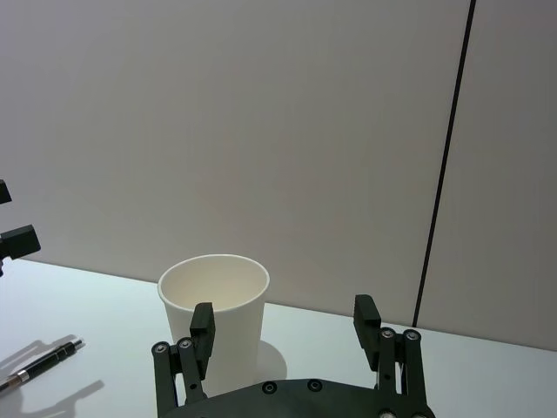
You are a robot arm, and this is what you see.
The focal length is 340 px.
(1) Is the cup at 233,344 at a shallower depth than the surface at 254,118?
1) No 2) Yes
Solution: 2)
(2) Please report the distance between the lens and the surface at 461,368.
1) 50.4 cm 2) 22.1 cm 3) 76.3 cm 4) 33.4 cm
Solution: 4)
(3) What's the camera's distance to the surface at 281,214?
1) 39.2 cm 2) 27.0 cm
Solution: 1)
(4) How far is the surface at 363,159 from where the picture was taken?
1) 57.4 cm 2) 34.4 cm
Solution: 2)
(5) Can you tell how far the surface at 433,192 is from the camera?
1) 68.4 cm 2) 33.5 cm 3) 16.4 cm
Solution: 2)
(6) I'm trying to tell which is farther from the camera, the surface at 495,252 or the surface at 189,138.
1) the surface at 189,138 2) the surface at 495,252
Solution: 1)
(7) dist the surface at 254,118 to the cup at 233,344?
1) 22.3 cm 2) 13.7 cm 3) 36.2 cm
Solution: 1)
(8) Tell me the distance between the surface at 461,368 and the surface at 281,214.
1) 23.9 cm 2) 47.3 cm 3) 12.1 cm 4) 6.1 cm
Solution: 1)
